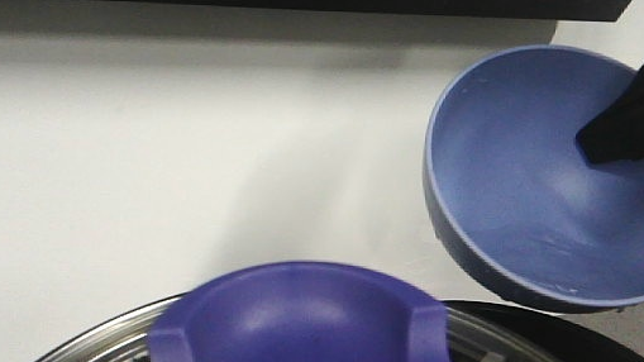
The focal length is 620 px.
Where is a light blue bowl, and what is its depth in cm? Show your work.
Pixel: (540, 175)
Edges: (569, 47), (569, 312)
Size in the image = 312 - 47 = 265 px
Real size ≈ 13.6 cm
Depth = focal length * real size / size in the image = 620 * 13.6 / 265 = 31.8 cm
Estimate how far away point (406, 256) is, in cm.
56.7
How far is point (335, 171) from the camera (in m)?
0.518
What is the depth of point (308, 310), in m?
0.127
